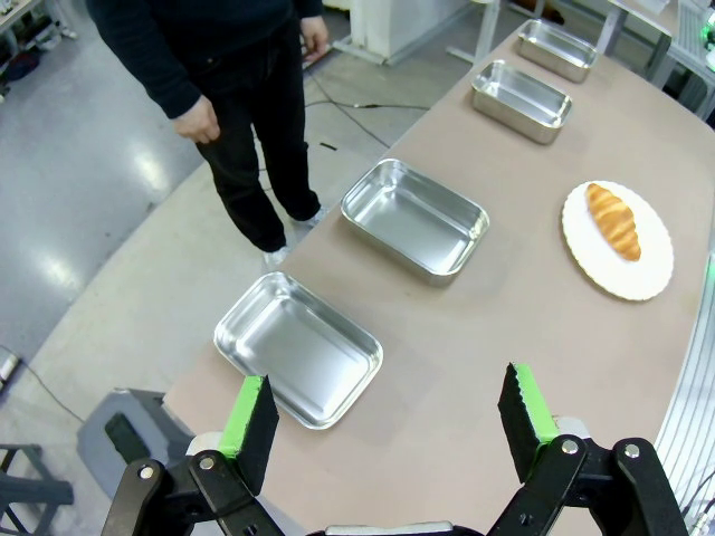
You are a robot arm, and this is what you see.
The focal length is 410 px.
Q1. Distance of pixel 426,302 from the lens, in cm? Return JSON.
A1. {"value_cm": 54.1}

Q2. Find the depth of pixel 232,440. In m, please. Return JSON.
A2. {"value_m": 0.107}

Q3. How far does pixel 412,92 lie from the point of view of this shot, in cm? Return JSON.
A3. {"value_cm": 200.3}

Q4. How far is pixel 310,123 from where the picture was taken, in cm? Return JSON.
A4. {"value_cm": 192.0}

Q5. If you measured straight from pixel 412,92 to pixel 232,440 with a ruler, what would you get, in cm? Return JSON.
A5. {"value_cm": 217.7}

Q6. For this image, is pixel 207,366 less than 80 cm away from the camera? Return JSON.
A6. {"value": true}

